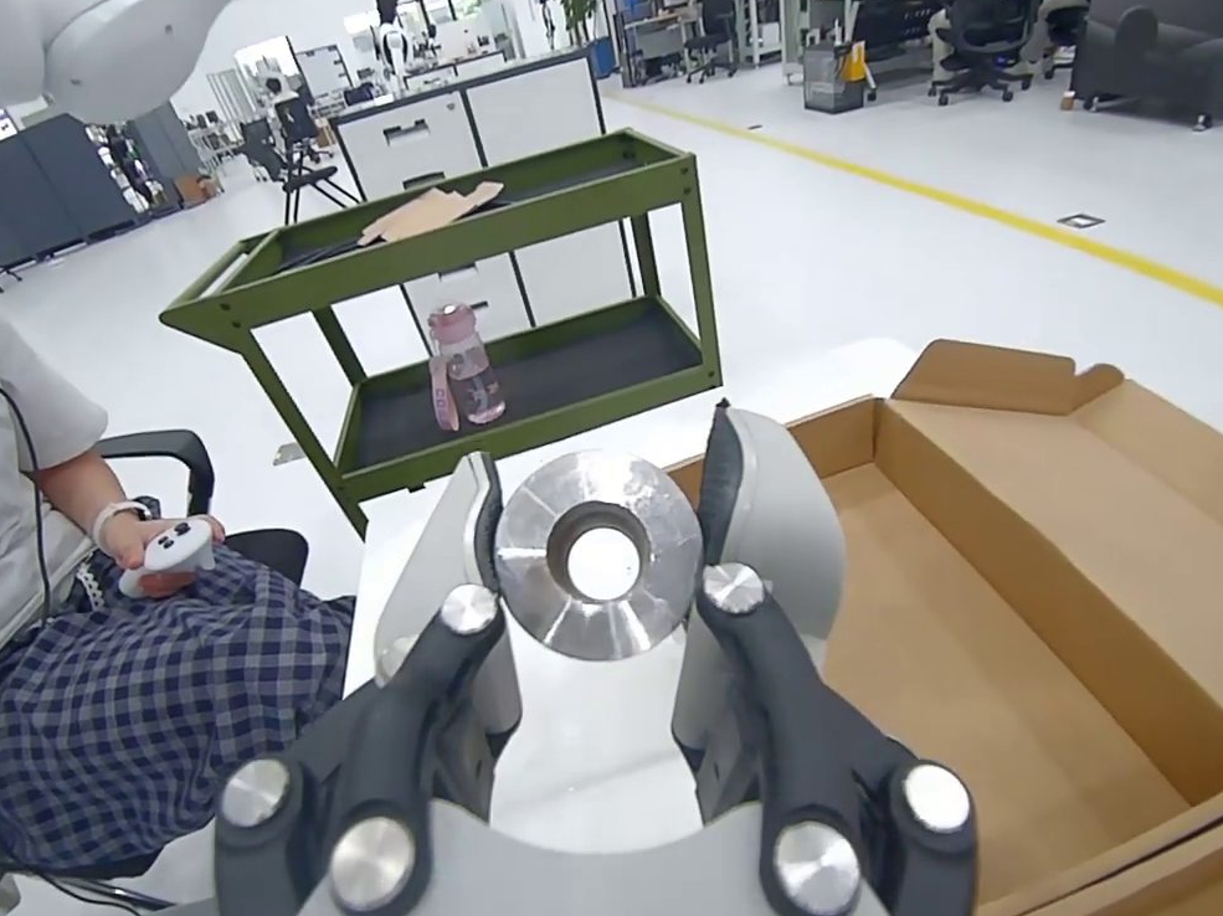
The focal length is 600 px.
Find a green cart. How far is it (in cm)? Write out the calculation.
Position in the image: (468, 242)
Edge pixels: (271, 401), (703, 219)
Apparent size = √((703 - 271)² + (401 - 219)²) = 469 px
True size ≈ 64.9 cm
Distance from the camera = focal length · true size / apparent size = 600 · 64.9 / 469 = 83.0 cm
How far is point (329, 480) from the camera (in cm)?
90.7
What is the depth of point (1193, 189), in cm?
214.9
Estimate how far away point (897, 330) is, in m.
1.78
